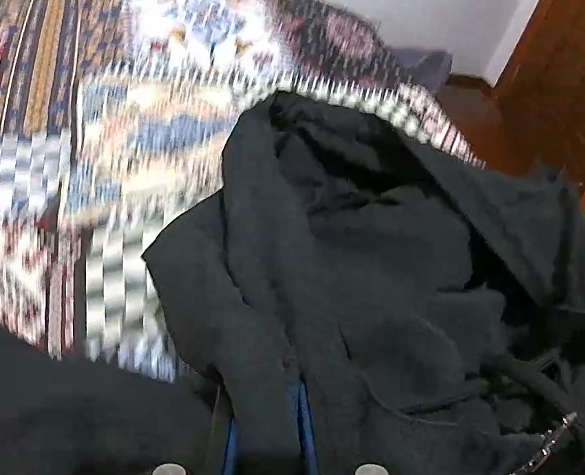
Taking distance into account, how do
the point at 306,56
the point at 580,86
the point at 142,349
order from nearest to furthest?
the point at 142,349 → the point at 306,56 → the point at 580,86

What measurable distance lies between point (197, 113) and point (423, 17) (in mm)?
1527

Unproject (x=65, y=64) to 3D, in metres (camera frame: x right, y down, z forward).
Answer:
(-0.243, -0.197, 0.387)

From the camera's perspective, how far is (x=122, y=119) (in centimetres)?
36.9

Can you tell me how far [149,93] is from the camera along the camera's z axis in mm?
404

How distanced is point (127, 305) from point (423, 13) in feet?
5.718

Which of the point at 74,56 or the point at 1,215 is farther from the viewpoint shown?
the point at 74,56

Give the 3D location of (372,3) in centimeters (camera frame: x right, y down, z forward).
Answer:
(30.7, -89.5, 141.3)

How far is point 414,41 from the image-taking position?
1.637 metres

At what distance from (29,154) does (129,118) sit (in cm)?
10.1

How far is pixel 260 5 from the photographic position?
1.761 feet

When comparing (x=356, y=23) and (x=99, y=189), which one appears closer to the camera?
(x=99, y=189)

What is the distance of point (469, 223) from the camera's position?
7.73 inches

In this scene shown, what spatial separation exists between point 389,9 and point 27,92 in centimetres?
148.7

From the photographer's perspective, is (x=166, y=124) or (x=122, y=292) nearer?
(x=122, y=292)

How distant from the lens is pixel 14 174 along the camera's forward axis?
29.7 centimetres

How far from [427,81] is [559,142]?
2.557ft

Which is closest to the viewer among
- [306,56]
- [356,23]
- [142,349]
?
[142,349]

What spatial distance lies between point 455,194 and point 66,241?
24.9cm

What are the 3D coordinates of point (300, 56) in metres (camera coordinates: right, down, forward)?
(0.012, -0.240, 0.521)

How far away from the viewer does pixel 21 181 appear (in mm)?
296

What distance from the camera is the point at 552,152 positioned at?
1669 mm

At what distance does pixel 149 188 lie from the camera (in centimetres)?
28.2
